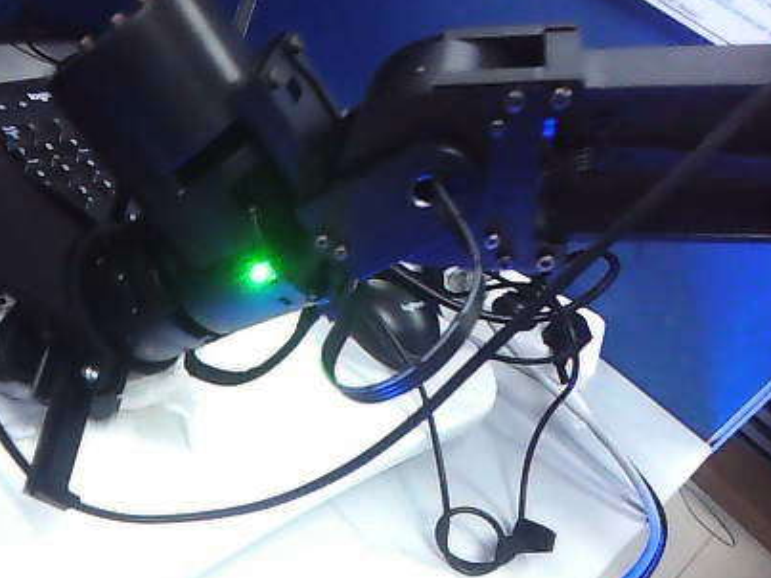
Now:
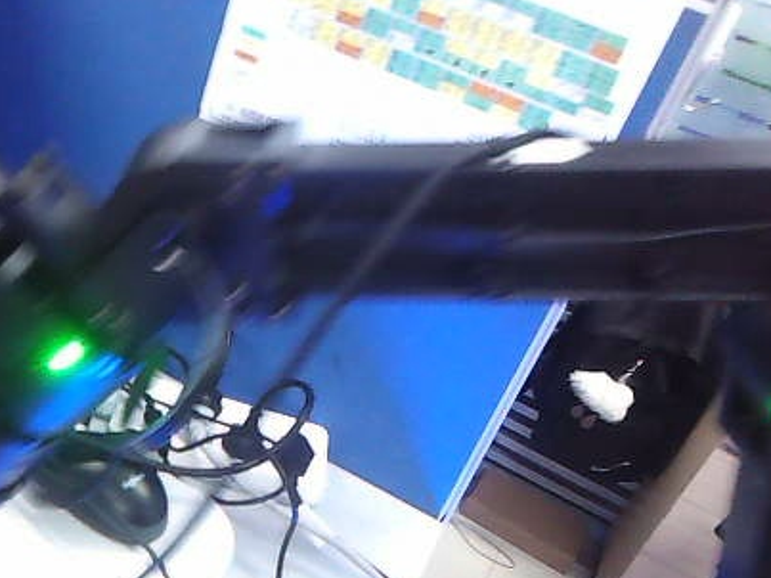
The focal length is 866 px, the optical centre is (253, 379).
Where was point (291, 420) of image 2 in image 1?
[569, 301]
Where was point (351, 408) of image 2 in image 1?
[643, 308]
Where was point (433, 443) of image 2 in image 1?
[730, 358]
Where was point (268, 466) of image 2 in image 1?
[540, 333]
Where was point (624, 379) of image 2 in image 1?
out of view
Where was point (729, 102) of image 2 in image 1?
out of view
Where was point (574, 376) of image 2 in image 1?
out of view
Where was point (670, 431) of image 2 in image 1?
out of view
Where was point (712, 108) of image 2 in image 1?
out of view
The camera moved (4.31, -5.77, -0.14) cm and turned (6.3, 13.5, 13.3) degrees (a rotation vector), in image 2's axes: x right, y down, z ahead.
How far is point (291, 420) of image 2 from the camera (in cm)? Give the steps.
Match in image 1: (569, 301)
Lens distortion: small
With the camera's turn undone = (569, 301) rotated by (-6.3, -13.5, -13.3) degrees = (339, 354)
Disparity in y = 354 - 420 = -66 px
Pixels from centre = 354 - 379 = -25 px
Depth = (focal length · move down - pixels from centre · move ahead) / disparity = (866 · (-5.77) - (-25) · (-0.14)) / (-66) = (-4996.82 - 3.5) / (-66) = -5000.32 / (-66) = 75.8 cm
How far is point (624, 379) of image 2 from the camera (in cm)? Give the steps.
Match in image 1: out of view, so can't triangulate
Depth by eye ≈ 178.0 cm
